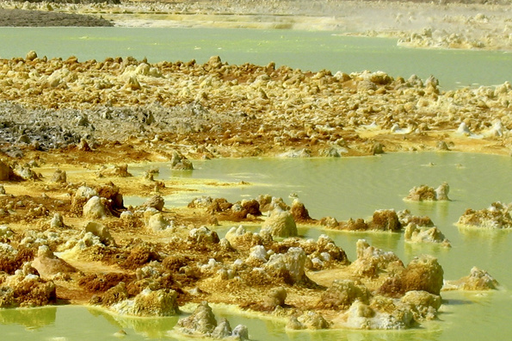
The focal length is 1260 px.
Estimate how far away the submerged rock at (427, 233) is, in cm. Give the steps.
Opposite edges: (404, 238), (450, 244)
Real size ~ 37.0 cm
Apparent size = sqrt((450 - 404)**2 + (244 - 238)**2) = 46 px
Distance from the camera = focal length * real size / apparent size = 1260 * 37.0 / 46 = 1013.5 cm
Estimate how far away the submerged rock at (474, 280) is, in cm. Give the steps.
Opposite edges: (444, 283), (498, 283)
Real size ~ 36.3 cm
Apparent size = 498 - 444 = 54 px
Distance from the camera = focal length * real size / apparent size = 1260 * 36.3 / 54 = 847.0 cm
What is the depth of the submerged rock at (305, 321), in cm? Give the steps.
Opposite edges: (285, 324), (330, 324)
Real size ~ 26.4 cm
Apparent size = 330 - 285 = 45 px
Distance from the camera = focal length * real size / apparent size = 1260 * 26.4 / 45 = 739.2 cm
